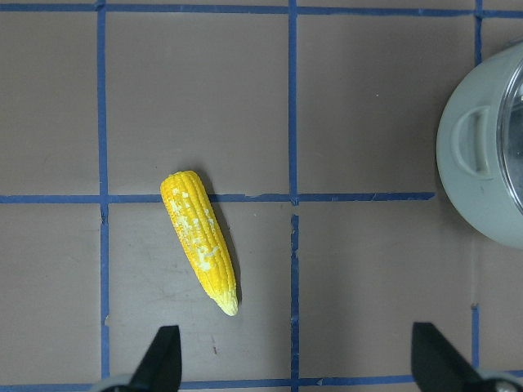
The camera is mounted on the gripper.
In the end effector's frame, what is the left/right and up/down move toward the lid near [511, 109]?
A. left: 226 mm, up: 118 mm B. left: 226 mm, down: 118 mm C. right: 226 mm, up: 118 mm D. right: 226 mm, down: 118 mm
C
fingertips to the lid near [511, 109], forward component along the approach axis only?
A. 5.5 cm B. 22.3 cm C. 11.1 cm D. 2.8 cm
B
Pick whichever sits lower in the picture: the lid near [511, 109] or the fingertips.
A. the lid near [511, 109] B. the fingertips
B
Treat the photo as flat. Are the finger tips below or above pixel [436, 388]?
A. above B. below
A
